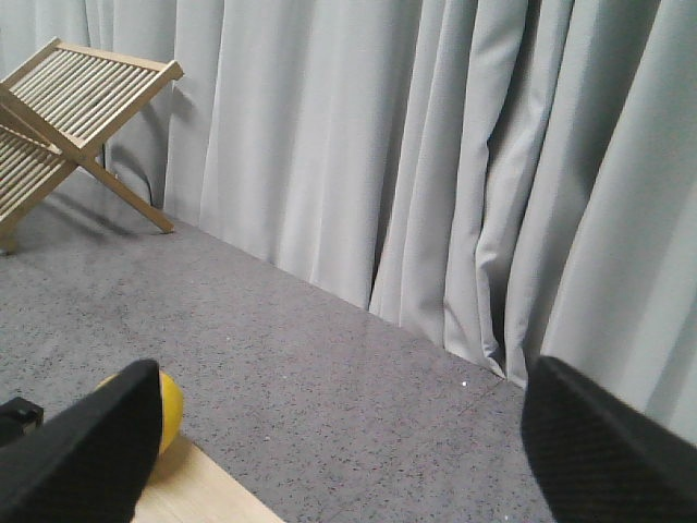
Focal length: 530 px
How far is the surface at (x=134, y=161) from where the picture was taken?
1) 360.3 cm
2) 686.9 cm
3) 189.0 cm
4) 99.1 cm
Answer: 4) 99.1 cm
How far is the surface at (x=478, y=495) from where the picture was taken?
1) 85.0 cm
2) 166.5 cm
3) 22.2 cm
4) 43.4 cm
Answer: 4) 43.4 cm
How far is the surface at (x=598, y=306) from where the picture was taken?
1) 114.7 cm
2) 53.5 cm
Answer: 2) 53.5 cm
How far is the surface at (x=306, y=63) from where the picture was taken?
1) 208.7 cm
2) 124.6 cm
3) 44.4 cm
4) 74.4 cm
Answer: 4) 74.4 cm
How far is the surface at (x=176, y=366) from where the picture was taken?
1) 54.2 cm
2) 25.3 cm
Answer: 1) 54.2 cm
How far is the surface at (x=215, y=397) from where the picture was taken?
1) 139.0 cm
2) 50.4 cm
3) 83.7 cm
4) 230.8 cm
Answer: 2) 50.4 cm
